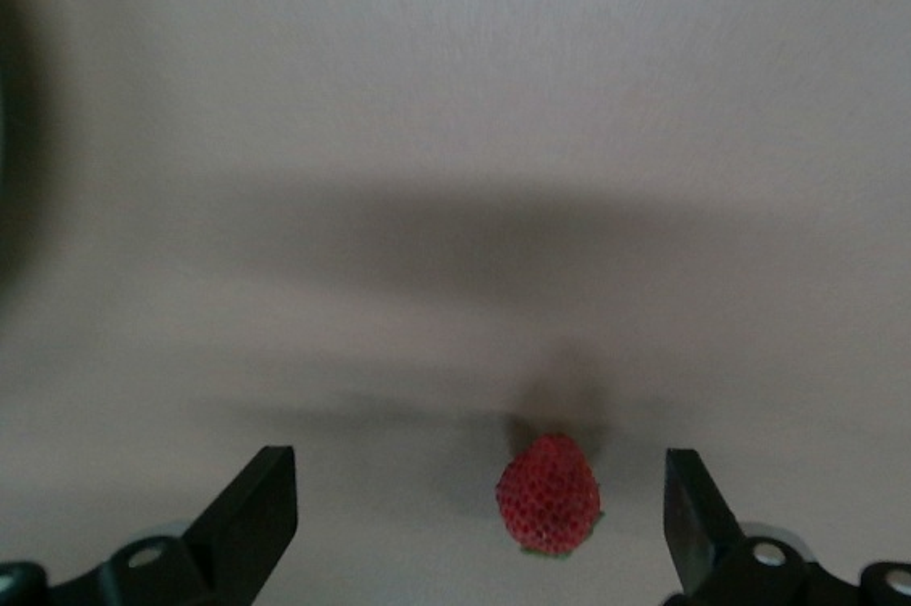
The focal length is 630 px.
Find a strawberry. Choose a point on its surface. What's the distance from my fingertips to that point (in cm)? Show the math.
Where the fingertips would meet: at (481, 462), depth ≈ 16.4 cm
Strawberry: at (545, 492), depth ≈ 17.3 cm
Ahead = object depth - fingertip depth = 17.3 - 16.4 = 0.9 cm
Right of the fingertips ≈ 1.7 cm
Down from the fingertips ≈ 1.2 cm
Distance = √(ahead² + right² + down²) = √(0.9² + 1.7² + 1.2²) = 2.3 cm
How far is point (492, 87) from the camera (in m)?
0.173
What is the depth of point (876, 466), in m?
0.201
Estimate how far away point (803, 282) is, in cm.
18.7
